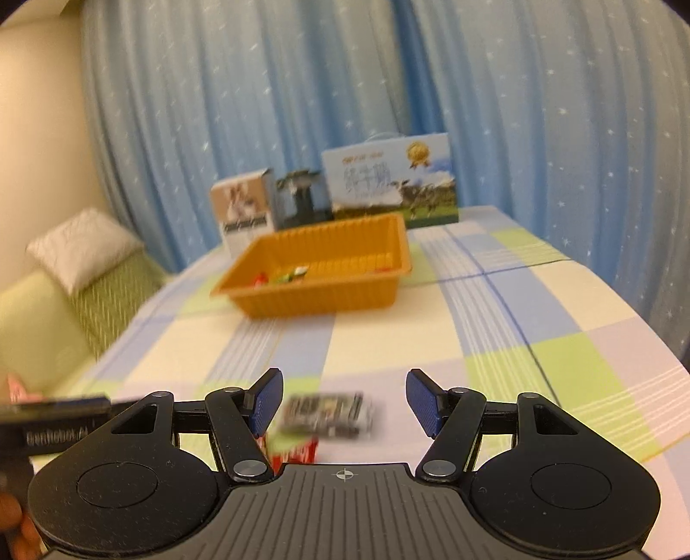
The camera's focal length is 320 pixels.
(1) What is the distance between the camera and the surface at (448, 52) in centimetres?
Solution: I'd say 62.6 cm.
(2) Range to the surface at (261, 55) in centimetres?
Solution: It's 80.6 cm away.
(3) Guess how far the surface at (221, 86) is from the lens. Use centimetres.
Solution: Depth: 90.3 cm.
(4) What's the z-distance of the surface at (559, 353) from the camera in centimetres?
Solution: About 27.5 cm from the camera.
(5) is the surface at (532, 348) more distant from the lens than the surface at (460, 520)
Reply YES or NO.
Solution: YES.
